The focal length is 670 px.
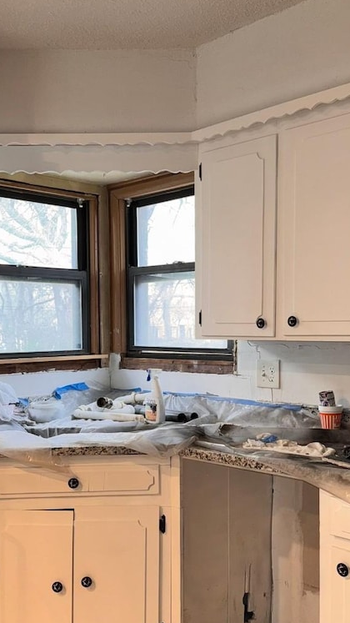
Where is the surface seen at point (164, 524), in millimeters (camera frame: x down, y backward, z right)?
(797, -2455, -39)

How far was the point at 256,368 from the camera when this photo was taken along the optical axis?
2836 mm

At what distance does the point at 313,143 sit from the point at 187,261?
3.52 ft

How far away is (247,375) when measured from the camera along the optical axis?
287 centimetres

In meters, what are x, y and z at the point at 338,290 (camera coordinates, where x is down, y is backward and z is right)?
(-0.07, -2.24, 0.55)

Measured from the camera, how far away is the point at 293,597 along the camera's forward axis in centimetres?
276

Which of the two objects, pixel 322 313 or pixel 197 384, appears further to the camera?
pixel 197 384

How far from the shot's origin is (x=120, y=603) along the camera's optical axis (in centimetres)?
243

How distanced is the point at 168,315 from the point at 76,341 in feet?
1.74

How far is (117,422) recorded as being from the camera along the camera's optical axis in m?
2.74

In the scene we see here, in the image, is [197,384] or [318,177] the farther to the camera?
[197,384]

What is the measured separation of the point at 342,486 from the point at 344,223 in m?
0.87

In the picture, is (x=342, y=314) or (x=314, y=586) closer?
(x=342, y=314)

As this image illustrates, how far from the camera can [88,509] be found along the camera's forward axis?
245 cm

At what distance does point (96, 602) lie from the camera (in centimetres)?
243

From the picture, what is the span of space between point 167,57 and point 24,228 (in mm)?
1047

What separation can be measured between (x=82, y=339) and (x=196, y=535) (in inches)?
53.9

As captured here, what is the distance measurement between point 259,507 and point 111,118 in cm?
175

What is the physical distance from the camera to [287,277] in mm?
2399

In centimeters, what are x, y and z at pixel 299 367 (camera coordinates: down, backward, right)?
(23, -268, 50)

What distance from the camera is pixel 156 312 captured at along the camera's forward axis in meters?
3.43
